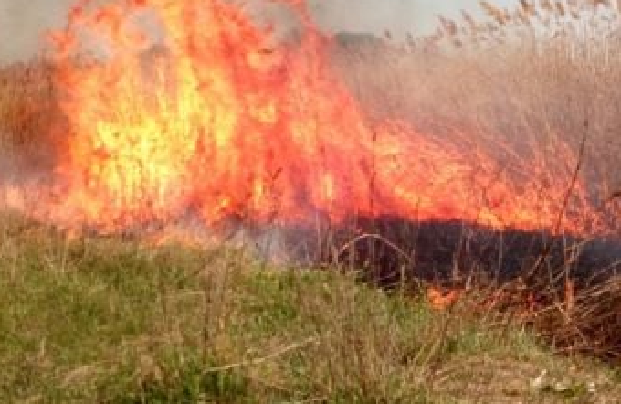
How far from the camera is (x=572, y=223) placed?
7538 millimetres

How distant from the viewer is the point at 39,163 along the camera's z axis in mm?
11877

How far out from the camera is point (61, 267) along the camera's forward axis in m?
7.06

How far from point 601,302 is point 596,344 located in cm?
33

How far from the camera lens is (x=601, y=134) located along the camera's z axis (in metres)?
8.65

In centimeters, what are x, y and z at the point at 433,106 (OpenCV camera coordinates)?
(156, -120, 1277)

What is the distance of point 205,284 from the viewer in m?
6.51

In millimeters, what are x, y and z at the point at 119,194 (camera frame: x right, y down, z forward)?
(-1780, -72, 9566)

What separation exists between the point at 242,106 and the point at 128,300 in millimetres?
3575

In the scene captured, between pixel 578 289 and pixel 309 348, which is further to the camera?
pixel 578 289

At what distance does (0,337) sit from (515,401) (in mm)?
2990

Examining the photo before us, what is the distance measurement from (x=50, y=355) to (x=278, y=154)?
455 cm

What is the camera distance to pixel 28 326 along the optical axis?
593cm

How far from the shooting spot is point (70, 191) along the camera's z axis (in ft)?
32.2

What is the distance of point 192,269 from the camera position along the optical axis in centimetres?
716

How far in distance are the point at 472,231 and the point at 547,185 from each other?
4.26 feet

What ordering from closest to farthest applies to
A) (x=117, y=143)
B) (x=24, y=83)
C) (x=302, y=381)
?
(x=302, y=381) < (x=117, y=143) < (x=24, y=83)

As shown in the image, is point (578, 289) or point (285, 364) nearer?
point (285, 364)

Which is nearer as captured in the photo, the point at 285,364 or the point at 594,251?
the point at 285,364

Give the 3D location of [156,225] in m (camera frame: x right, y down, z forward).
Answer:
(-1.31, 0.20, 8.71)

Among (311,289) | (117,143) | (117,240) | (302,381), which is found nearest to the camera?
(302,381)

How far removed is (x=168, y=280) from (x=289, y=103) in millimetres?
3302

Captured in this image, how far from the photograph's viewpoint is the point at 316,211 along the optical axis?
9262 mm
